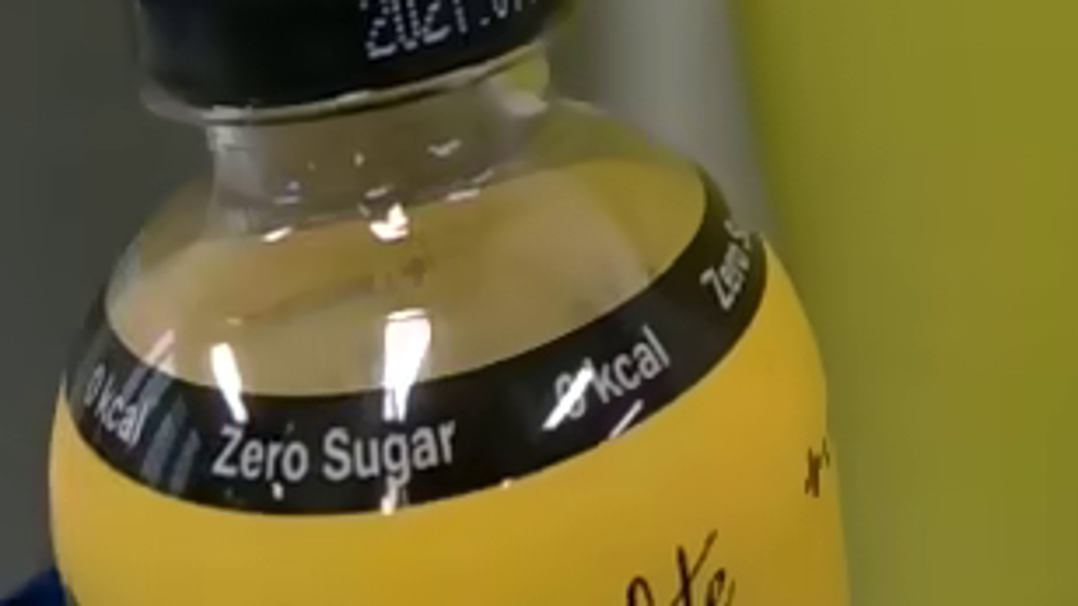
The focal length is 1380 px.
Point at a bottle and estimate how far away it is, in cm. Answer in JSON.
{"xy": [453, 551], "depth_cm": 8.7}
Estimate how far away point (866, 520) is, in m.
0.242
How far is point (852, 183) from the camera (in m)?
0.198
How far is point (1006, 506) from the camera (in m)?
0.202
